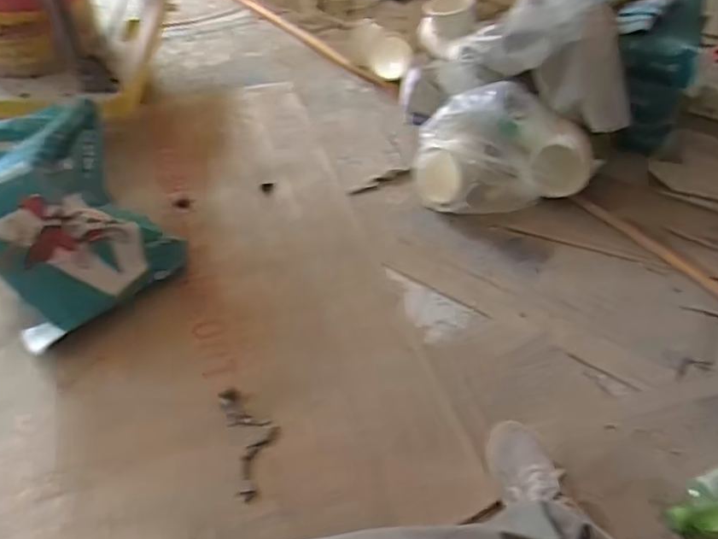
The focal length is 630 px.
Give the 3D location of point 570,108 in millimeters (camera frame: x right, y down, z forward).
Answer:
(431, -329, 1270)

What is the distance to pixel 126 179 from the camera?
141.0 cm

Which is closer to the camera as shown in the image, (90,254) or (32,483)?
(32,483)

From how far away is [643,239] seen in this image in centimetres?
124.1

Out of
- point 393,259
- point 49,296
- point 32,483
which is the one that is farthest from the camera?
point 393,259

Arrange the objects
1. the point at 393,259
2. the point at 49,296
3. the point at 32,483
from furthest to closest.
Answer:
the point at 393,259, the point at 49,296, the point at 32,483

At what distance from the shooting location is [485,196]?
1.291m

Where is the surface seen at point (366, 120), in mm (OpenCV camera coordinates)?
(19, -360, 1518)

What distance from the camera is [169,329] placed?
43.74 inches

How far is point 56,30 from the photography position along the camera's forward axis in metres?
1.189

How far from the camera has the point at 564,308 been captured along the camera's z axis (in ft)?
3.669

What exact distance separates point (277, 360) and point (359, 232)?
0.317m

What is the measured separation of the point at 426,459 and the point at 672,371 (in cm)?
42.7

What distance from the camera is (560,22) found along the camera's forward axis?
1143mm

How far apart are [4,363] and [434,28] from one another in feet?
3.998

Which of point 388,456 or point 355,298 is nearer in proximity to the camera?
point 388,456

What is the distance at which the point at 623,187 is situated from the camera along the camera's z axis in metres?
1.268

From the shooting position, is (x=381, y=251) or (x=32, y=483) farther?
(x=381, y=251)

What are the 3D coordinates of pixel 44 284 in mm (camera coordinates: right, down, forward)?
(-506, 25, 1023)

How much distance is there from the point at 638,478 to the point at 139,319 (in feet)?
2.789

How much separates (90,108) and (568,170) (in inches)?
35.58

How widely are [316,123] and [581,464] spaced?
955 millimetres

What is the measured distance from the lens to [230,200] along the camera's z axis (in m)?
1.318
